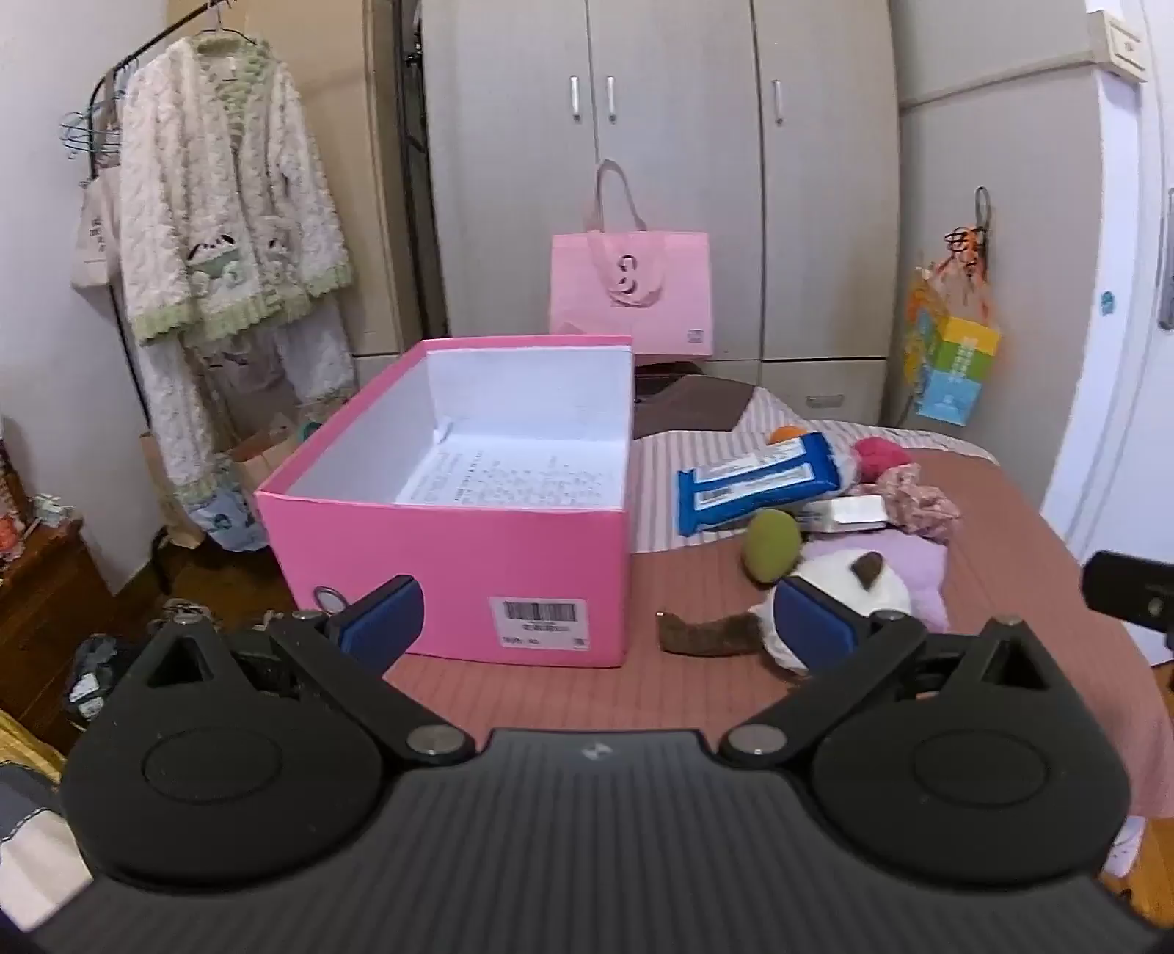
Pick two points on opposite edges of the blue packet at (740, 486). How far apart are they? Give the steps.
True size ≈ 12.0 cm
Endpoints: (678, 505), (834, 458)
Apparent size = √((834 - 678)² + (505 - 458)²) = 163 px
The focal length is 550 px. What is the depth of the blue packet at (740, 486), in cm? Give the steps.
Distance = focal length × true size / apparent size = 550 × 12.0 / 163 = 40.5 cm
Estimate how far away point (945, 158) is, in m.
0.77
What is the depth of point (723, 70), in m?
0.88
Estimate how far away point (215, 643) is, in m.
0.07
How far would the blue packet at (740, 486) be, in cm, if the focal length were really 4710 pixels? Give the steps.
Distance = focal length × true size / apparent size = 4710 × 12.0 / 163 = 346.7 cm
